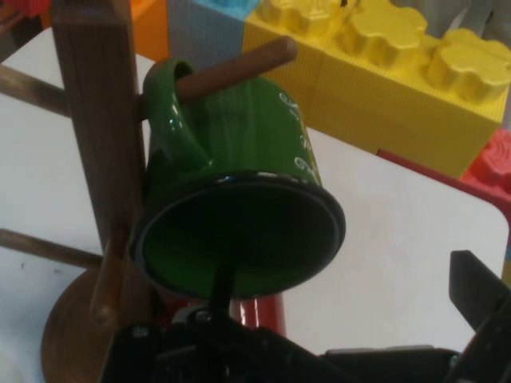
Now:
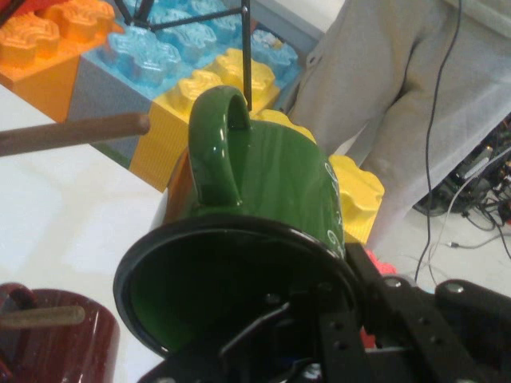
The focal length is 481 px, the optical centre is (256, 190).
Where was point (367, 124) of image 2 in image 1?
out of view
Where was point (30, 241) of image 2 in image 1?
hidden
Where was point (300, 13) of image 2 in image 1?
out of view
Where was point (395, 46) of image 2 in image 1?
out of view
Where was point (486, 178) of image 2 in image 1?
out of view
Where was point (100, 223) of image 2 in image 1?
hidden
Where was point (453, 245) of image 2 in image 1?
out of view
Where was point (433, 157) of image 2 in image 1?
out of view
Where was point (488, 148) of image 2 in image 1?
out of view
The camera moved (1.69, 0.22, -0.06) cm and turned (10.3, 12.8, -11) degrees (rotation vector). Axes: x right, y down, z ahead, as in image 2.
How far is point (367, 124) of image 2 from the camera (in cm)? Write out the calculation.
Same point in image 1: out of view, so can't triangulate
Depth ≈ 102.2 cm
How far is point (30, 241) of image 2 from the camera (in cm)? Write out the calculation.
Same point in image 1: hidden, so can't triangulate
Depth ≈ 44.6 cm
